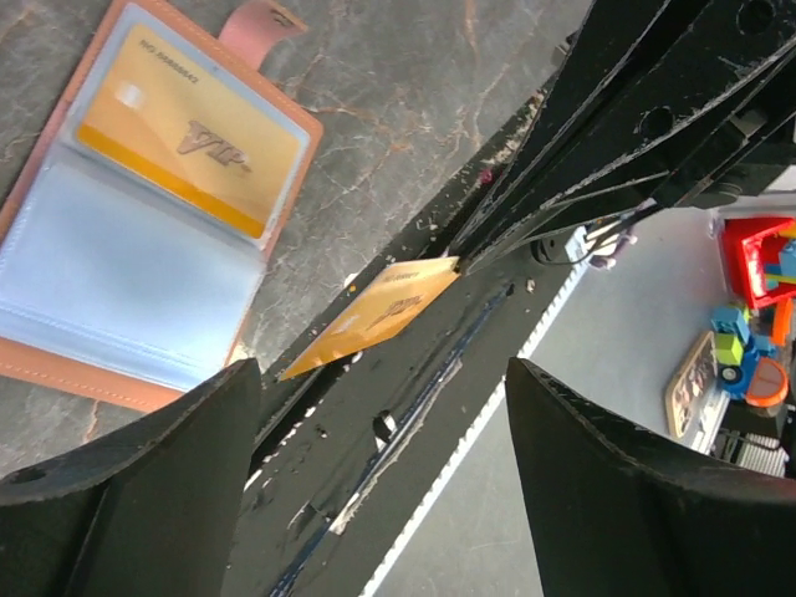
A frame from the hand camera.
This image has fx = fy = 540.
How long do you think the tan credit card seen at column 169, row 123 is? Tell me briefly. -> around 0.084 metres
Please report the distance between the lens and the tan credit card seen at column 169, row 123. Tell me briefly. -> The depth is 0.220 metres.
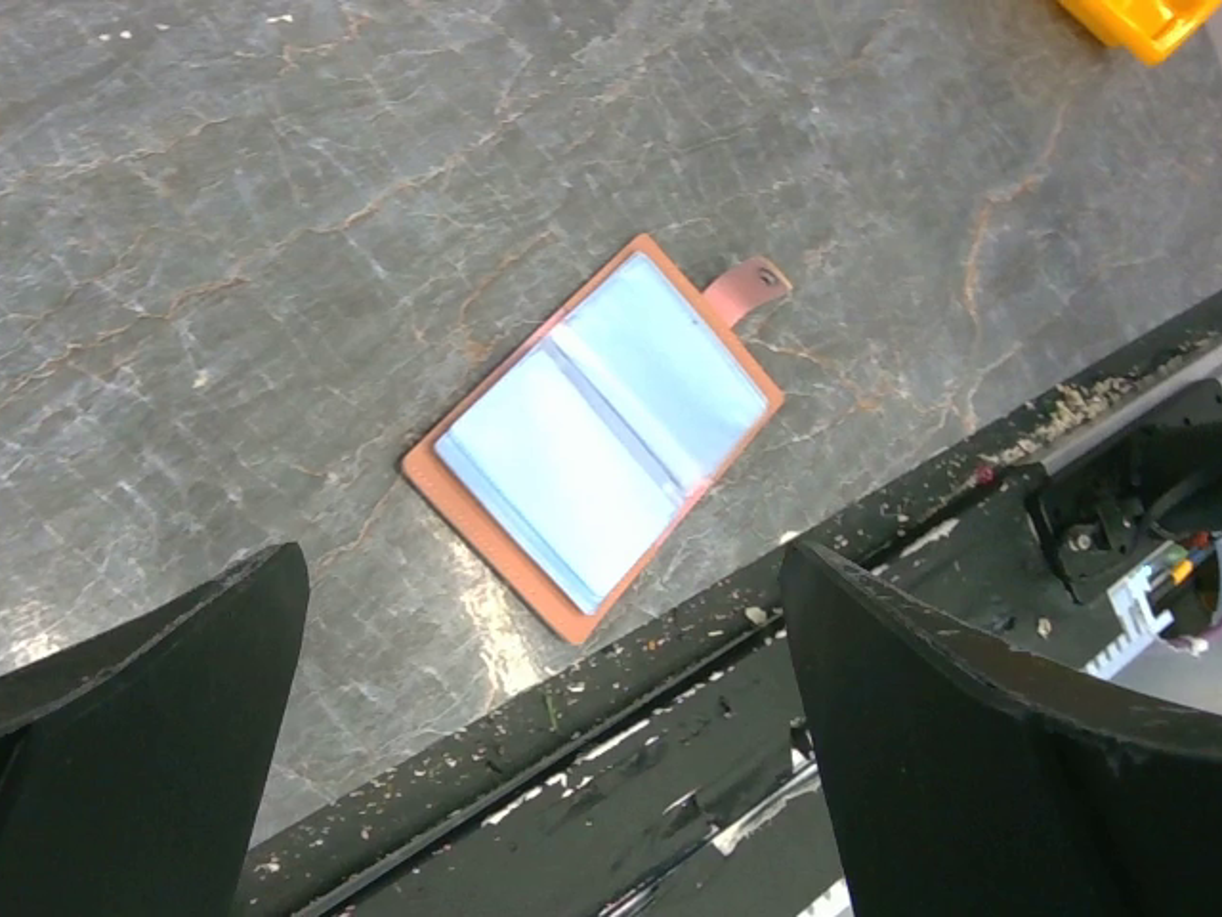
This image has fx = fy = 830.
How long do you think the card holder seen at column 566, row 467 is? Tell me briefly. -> around 0.177 metres
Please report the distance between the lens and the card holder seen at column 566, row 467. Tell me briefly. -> The depth is 0.341 metres.
